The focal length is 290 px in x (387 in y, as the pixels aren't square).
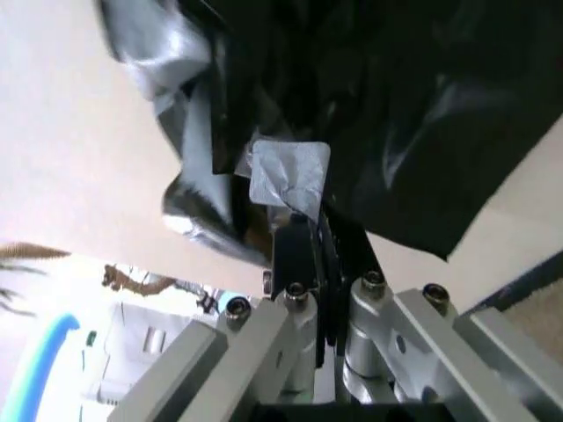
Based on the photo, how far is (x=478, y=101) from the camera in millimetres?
256

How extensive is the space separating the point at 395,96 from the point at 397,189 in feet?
0.321

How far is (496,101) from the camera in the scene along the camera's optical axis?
9.96 inches

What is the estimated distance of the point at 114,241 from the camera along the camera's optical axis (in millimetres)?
580

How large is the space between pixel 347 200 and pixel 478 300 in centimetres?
45.3

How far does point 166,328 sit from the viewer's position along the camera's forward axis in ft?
3.895

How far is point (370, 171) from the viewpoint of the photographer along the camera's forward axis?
0.332 metres

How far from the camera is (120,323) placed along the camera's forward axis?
114.3cm

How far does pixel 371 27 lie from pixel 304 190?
166 mm

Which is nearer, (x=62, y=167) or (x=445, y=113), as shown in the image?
(x=445, y=113)

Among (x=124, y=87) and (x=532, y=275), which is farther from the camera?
(x=532, y=275)

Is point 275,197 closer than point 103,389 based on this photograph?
Yes

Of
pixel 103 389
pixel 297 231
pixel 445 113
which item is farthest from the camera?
pixel 103 389

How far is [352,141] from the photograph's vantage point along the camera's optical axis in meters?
0.311

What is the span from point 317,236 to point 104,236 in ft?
1.925

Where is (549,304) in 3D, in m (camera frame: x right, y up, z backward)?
(0.505, -0.130, -0.527)

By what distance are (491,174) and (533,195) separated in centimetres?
16.8

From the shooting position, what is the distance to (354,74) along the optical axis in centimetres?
26.2

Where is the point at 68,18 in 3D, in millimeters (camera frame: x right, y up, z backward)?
(-232, 159, -311)

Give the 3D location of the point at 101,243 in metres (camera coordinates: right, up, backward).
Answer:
(-0.367, -0.048, -0.587)

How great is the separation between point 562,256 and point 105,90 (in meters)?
0.740

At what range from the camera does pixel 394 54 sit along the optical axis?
0.246 meters

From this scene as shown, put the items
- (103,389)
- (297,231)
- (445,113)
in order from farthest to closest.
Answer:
(103,389), (445,113), (297,231)
